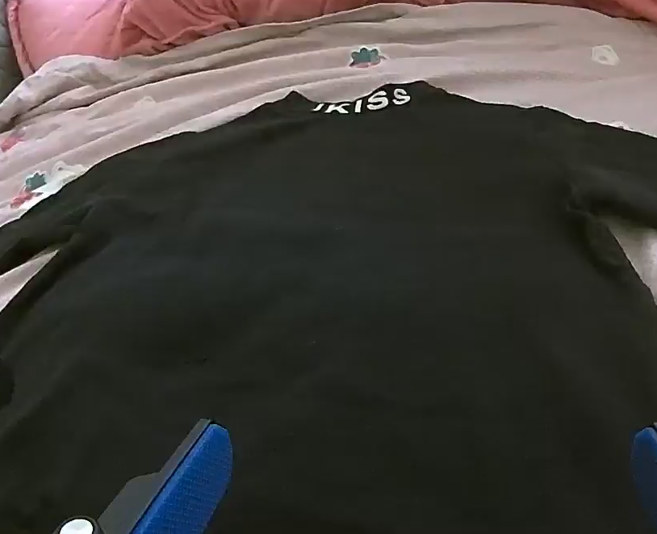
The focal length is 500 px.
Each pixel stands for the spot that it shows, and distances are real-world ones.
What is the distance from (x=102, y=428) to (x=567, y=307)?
0.243 meters

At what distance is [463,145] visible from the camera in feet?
1.218

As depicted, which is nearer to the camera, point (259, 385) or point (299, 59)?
point (259, 385)

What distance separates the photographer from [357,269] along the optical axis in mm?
281

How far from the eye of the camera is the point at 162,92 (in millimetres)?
648

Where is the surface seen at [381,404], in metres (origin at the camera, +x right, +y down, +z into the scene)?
(0.021, 0.058, 0.204)

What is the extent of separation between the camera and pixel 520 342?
21.4 centimetres

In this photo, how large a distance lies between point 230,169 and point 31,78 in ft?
1.995

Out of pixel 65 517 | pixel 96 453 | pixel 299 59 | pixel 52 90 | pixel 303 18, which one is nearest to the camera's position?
pixel 65 517

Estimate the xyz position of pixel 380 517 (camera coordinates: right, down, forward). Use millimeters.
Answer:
(16, 91, 164)

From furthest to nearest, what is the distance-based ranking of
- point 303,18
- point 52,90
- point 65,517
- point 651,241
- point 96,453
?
point 52,90 > point 303,18 > point 651,241 > point 96,453 > point 65,517

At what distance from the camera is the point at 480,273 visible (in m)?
0.259

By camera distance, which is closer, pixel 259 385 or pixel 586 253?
pixel 259 385

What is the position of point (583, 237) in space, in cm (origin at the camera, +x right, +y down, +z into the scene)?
(14.9, -1.9, 26.2)

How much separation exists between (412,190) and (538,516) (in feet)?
0.775

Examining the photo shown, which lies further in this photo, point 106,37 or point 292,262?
point 106,37

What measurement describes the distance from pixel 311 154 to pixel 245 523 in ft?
1.001

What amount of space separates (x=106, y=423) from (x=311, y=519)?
12.1 centimetres

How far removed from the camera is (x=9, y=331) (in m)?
0.293

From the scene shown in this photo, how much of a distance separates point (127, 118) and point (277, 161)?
0.321m

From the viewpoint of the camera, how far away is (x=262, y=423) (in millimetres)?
208

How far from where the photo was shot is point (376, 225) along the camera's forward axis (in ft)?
1.024

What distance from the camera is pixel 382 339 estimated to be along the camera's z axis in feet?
0.769
